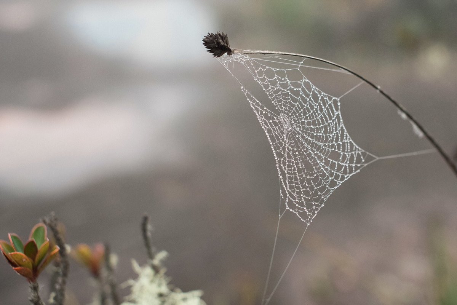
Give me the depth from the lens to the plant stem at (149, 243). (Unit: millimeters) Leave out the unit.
272
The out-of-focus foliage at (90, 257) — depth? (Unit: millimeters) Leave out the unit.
291
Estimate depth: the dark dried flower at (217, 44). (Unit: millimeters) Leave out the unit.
193
